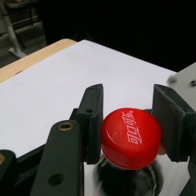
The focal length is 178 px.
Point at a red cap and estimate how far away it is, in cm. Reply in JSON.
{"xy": [130, 136], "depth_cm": 9.2}
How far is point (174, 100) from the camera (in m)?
0.090
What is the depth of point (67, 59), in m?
0.538
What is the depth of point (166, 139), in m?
0.093
